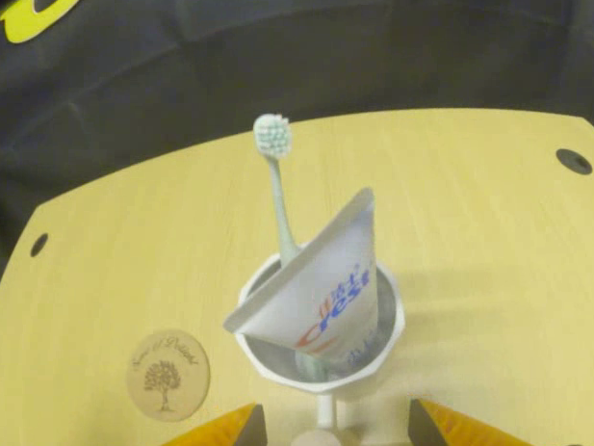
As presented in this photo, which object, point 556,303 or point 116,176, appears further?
point 116,176

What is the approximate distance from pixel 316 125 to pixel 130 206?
275mm

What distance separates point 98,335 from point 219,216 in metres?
0.192

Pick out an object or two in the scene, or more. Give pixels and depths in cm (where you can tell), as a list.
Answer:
- toothbrush (277, 187)
- cup (322, 371)
- desktop (503, 236): 21.9 cm
- round coaster (168, 374): 20.3 cm
- toothpaste (315, 298): 6.7 cm

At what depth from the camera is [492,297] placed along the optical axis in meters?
0.188

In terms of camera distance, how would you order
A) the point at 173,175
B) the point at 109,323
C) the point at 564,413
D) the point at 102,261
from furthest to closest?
the point at 173,175
the point at 102,261
the point at 109,323
the point at 564,413

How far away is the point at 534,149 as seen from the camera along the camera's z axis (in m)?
0.284

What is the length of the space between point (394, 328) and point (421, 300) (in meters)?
0.109

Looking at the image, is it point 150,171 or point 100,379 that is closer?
point 100,379

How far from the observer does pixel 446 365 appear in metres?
0.165

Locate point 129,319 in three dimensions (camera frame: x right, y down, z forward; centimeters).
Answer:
(-16.5, 9.6, 25.4)

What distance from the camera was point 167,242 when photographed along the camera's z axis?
309mm

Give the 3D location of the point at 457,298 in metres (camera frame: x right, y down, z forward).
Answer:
(0.116, 0.058, 0.195)

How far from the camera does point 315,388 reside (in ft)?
0.325

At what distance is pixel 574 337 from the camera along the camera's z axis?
143 mm

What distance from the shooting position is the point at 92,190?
0.457 meters

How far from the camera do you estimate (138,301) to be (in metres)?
0.265

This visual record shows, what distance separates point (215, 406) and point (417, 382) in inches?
5.75
